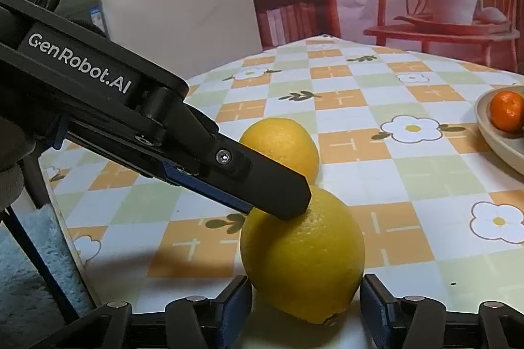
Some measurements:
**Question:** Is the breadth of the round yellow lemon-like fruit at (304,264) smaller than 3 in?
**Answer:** Yes

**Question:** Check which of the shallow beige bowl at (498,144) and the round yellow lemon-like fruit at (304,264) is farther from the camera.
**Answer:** The shallow beige bowl

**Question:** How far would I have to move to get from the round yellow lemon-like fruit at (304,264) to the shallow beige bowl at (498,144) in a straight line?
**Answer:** Roughly 0.182 m

